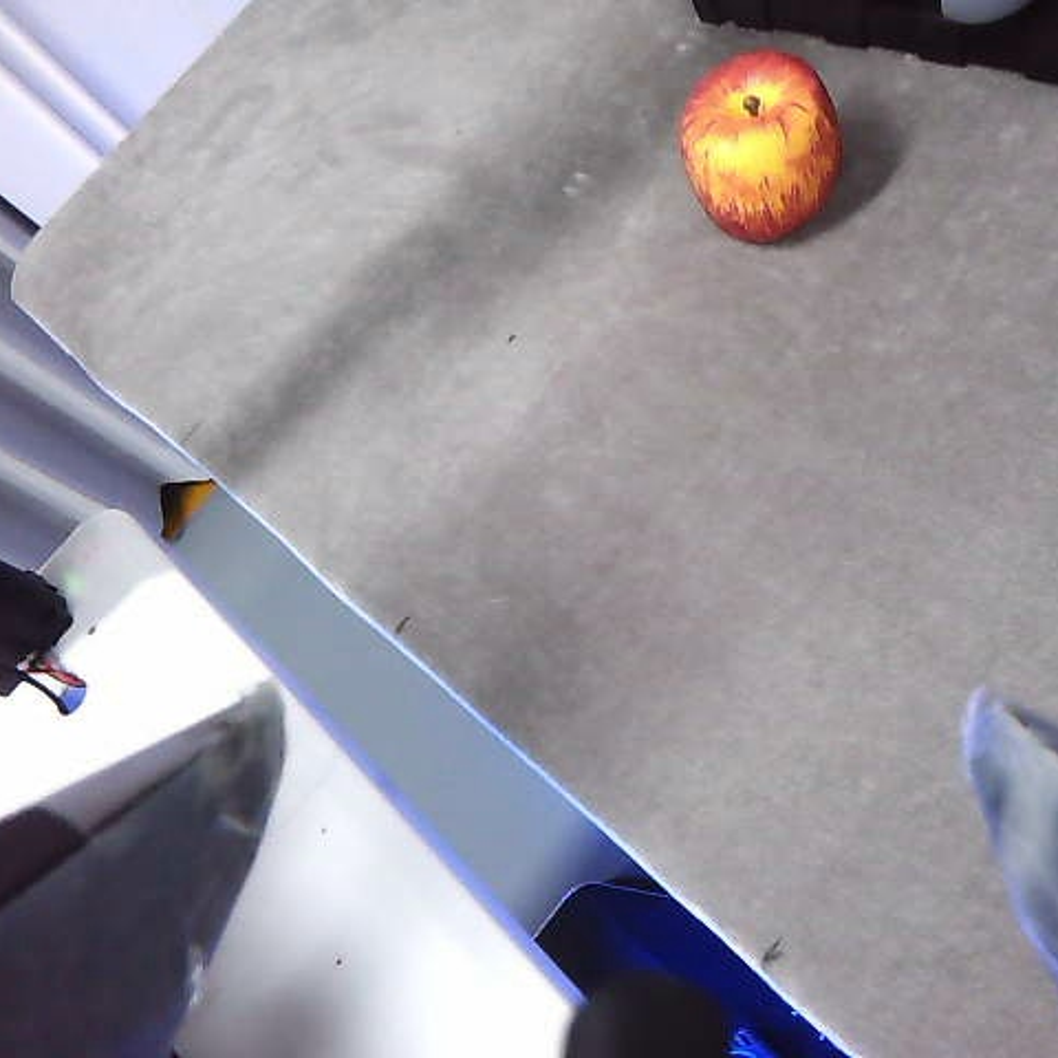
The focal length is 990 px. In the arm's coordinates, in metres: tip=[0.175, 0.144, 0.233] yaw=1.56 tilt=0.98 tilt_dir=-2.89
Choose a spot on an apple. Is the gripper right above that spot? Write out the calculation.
Apple: at (759, 137)
Going straight down, the gripper lands at: (877, 968)
Gap right in the image ≈ 0.000 m
Gap up in the image ≈ 0.306 m
Image right, in the arm's axes = (cos(yaw), sin(yaw)) = (cos(1.56), sin(1.56)) = (0.011, 1.000)
Image up, in the arm's axes = (-sin(yaw), cos(yaw)) = (-1.000, 0.011)
Move = gap right · image right + gap up · image up = 0.000 · (0.011, 1.000) + 0.306 · (-1.000, 0.011) = (-0.306, 0.003) m
New position = tip + move = (0.175, 0.144) + (-0.306, 0.003) = (-0.131, 0.147) m
Length of the move = √((-0.306)² + 0.003²) = 0.306 m
Lined up (within 0.02 m)? 0.306 ≥ 0.02, so no
